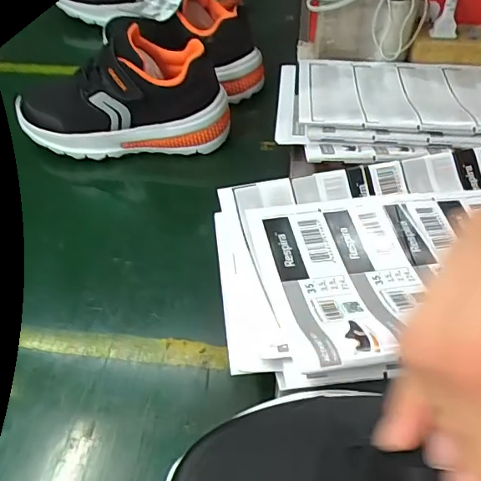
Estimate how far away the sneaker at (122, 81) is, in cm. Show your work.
Edge pixels: (14, 106), (226, 93)
Physical span across the line of sight ~ 19.9 cm
Span in the image = sqrt((226 - 14)**2 + (106 - 93)**2) = 212 px
Focal length ~ 490 px
Distance = focal length * physical span / span in the image = 490 * 19.9 / 212 = 46.0 cm
